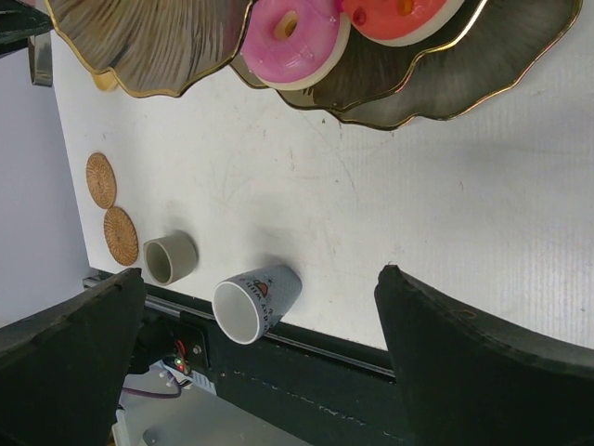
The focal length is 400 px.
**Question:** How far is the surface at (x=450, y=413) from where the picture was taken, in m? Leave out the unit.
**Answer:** 0.094

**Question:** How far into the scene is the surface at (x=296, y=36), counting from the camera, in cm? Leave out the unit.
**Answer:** 22.3

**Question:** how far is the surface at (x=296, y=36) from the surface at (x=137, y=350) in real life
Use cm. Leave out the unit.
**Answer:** 55.3

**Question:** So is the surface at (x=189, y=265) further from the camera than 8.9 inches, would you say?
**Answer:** Yes.

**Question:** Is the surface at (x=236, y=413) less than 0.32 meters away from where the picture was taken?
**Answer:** No.

